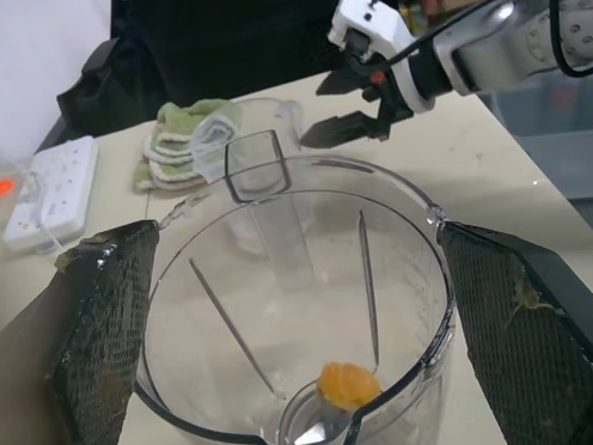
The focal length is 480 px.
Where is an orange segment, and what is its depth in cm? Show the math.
Pixel: (348, 385)
Endpoints: (332, 404), (361, 367)
Span in the image = sqrt((361 - 332)^2 + (404 - 367)^2) = 47 px
Real span ≈ 2.7 cm
Depth = focal length * real span / span in the image = 480 * 2.7 / 47 = 27.6 cm
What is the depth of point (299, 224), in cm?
24.1
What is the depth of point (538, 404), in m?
0.07
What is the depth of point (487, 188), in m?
0.42
